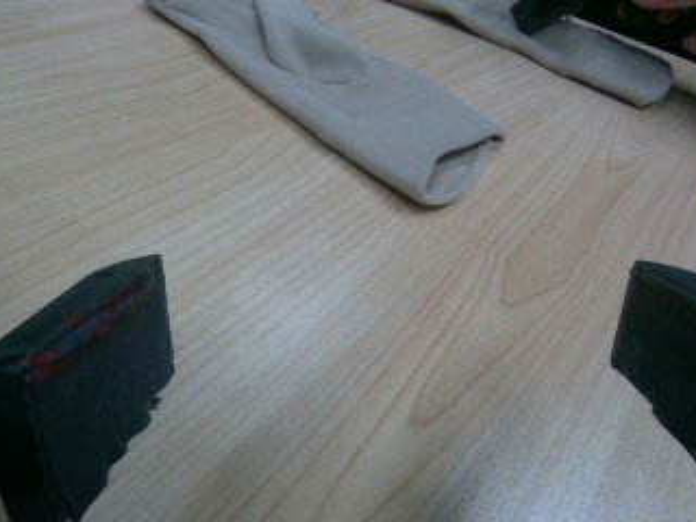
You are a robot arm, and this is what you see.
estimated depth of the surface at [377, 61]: 282 millimetres
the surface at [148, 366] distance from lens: 79 millimetres
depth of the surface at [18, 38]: 245 millimetres
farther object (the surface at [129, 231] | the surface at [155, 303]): the surface at [129, 231]
